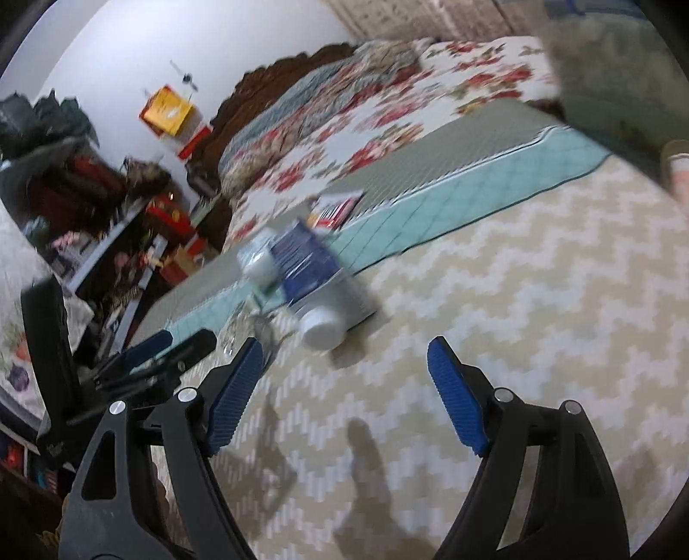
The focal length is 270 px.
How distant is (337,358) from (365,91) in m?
1.352

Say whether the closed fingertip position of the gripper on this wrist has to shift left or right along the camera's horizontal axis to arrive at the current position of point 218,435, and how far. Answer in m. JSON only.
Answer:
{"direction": "left", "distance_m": 0.040}

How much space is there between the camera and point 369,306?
0.184 meters

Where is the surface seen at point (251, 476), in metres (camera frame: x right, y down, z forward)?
(-0.068, 0.146, 0.146)

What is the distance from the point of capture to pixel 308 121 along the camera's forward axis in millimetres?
1170

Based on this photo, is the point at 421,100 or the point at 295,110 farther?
the point at 295,110

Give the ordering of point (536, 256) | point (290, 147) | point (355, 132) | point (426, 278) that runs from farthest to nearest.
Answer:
point (290, 147)
point (355, 132)
point (426, 278)
point (536, 256)

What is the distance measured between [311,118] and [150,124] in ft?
5.232

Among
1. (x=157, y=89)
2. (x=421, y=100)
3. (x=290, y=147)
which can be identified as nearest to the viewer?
(x=421, y=100)

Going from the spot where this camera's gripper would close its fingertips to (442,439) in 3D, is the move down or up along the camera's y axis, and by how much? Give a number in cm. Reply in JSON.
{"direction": "down", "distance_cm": 4.5}

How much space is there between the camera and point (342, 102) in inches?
44.80

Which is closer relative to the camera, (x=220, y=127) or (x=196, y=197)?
(x=220, y=127)

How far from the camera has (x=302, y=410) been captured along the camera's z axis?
0.165 metres

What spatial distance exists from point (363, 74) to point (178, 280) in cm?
164.8

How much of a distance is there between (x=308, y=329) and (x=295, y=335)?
0.067 metres

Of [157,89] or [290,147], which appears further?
[157,89]

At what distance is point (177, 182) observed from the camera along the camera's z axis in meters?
1.891

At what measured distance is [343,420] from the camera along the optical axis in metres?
0.145

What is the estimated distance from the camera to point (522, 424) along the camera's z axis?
5.5 centimetres

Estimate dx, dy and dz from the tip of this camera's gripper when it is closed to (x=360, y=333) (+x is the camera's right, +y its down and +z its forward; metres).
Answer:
(0.010, 0.003, 0.054)

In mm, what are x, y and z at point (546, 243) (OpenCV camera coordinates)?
(135, -23, 139)

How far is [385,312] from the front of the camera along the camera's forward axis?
18.4 cm

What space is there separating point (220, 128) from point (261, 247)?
208.2 centimetres

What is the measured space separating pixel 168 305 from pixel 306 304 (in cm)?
55.9

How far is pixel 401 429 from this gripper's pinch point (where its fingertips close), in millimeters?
54

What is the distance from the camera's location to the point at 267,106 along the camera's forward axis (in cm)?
175.0

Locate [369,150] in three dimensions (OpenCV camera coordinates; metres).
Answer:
(0.063, -0.315, 0.605)
